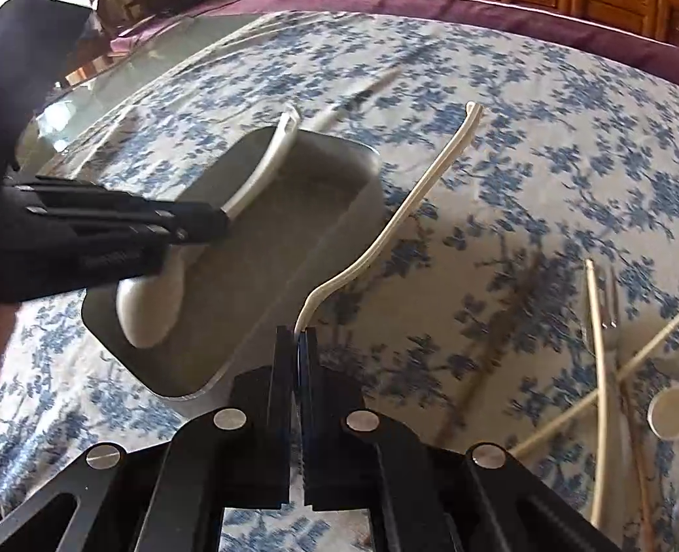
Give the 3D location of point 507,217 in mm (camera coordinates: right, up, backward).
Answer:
(127, 41, -283)

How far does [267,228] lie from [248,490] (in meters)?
0.253

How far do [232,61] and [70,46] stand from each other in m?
0.532

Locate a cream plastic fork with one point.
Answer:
(405, 208)

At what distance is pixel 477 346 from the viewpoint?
8.99 inches

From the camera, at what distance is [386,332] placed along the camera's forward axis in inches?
9.58

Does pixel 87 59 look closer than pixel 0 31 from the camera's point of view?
No

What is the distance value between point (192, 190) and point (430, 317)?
18.6 cm

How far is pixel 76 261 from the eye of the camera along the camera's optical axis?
112 mm

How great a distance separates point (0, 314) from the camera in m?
0.125

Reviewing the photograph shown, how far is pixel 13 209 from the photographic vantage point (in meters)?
0.103

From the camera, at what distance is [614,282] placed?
23.5 centimetres

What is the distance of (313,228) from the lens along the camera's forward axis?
0.299 metres

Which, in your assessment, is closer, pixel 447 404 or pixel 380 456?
pixel 380 456

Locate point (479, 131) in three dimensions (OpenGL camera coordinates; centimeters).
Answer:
(13.5, 13.2, -34.8)

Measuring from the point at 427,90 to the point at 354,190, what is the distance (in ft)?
0.641

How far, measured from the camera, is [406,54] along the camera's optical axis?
467 millimetres

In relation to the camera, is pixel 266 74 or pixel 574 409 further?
pixel 266 74
